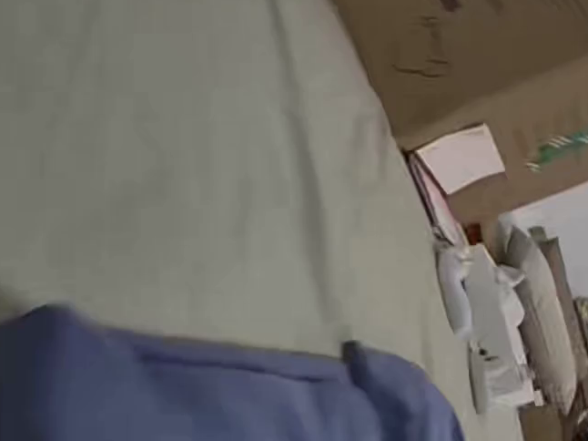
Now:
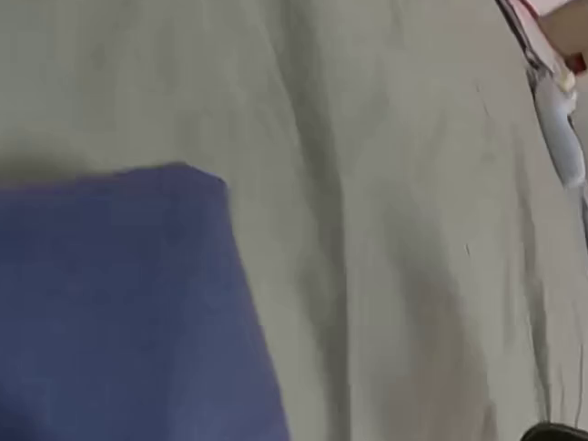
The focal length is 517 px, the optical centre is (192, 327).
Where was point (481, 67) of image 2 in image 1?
[403, 246]
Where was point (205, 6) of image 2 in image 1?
[279, 214]
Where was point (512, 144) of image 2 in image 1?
[420, 302]
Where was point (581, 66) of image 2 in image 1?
[477, 237]
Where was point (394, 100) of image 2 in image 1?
[357, 274]
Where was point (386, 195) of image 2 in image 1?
[353, 333]
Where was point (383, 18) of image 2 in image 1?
[352, 217]
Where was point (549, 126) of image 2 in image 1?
[446, 287]
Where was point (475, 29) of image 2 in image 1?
[401, 216]
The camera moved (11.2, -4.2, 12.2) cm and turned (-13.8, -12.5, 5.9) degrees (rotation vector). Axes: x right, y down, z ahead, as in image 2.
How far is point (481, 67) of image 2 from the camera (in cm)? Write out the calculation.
Match in image 1: (403, 246)
Lens distortion: too large to triangulate
Estimated depth ≈ 35.4 cm
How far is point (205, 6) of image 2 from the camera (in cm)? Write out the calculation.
Match in image 1: (279, 214)
Lens distortion: too large to triangulate
Estimated depth ≈ 17.2 cm
